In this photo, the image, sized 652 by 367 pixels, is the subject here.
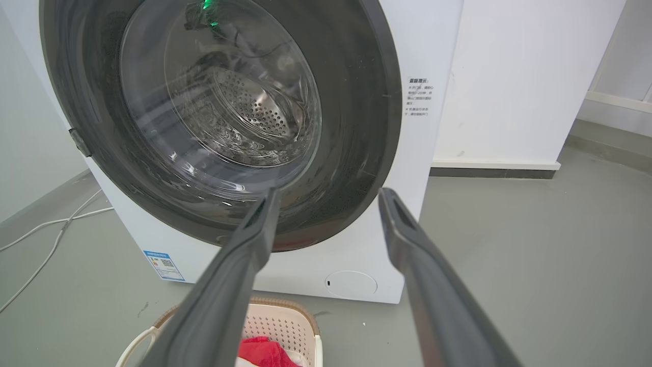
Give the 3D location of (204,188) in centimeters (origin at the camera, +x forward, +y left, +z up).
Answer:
(44.5, 21.2, -1.6)

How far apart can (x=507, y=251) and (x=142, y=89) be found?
3.114ft

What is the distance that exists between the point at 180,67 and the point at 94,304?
71.4 centimetres

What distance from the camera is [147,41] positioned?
336 mm

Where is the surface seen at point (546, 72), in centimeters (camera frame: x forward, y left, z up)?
(78.0, -72.7, 34.7)

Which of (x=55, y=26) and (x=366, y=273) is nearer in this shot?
(x=55, y=26)

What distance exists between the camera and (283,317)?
0.474m

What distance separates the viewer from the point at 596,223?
77.1 cm

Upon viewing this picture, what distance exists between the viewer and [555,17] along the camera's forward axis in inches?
27.41

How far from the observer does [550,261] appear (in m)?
0.669

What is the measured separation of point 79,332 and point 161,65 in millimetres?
699

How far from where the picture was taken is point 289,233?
420 millimetres

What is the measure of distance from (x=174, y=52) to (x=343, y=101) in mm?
262

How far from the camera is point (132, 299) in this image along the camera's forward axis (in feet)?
2.165

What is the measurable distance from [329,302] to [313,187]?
0.382m

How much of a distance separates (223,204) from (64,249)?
0.852 metres

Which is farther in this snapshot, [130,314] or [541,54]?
[541,54]

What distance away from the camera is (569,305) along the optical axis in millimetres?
565

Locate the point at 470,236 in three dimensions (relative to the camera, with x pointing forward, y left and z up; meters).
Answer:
(0.772, -0.463, -0.179)

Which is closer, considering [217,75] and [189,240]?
[217,75]

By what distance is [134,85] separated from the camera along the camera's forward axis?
369 millimetres

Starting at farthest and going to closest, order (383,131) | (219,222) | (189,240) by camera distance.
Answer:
(189,240) → (219,222) → (383,131)

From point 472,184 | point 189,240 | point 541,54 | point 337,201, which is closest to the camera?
point 337,201
